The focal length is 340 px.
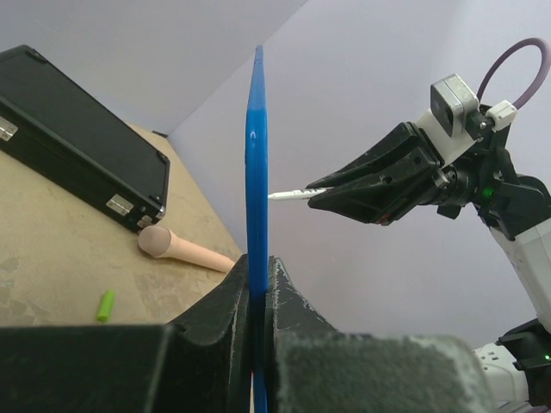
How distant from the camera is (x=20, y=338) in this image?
38 mm

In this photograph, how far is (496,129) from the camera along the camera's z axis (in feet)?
0.958

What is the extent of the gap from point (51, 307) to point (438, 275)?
71.4 cm

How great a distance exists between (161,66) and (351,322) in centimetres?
74.5

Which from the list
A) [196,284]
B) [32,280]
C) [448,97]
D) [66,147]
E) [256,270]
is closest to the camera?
[256,270]

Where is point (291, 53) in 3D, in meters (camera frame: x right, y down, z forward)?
(0.028, -0.417, 0.896)

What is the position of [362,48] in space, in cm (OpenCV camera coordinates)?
(20.5, -40.4, 83.7)

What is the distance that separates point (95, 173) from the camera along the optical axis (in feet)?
1.532

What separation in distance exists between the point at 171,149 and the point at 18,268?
2.030 ft

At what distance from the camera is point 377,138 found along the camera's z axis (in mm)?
807

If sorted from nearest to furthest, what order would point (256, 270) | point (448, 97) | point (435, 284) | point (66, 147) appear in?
point (256, 270), point (448, 97), point (66, 147), point (435, 284)

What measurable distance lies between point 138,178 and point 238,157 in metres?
0.412

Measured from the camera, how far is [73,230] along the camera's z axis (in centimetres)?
43.5

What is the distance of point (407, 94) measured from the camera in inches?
31.31

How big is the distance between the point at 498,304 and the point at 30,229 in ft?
2.736

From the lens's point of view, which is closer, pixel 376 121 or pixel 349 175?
pixel 349 175

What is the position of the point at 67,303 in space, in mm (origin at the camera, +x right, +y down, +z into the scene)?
(-231, 102, 360)

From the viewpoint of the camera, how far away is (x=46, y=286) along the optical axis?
0.351 m

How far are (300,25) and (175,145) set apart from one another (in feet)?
1.578

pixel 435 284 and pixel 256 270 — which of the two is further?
pixel 435 284

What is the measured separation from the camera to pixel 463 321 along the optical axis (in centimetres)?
72.1

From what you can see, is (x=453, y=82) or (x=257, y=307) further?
(x=453, y=82)

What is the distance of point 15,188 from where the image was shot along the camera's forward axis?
0.403m
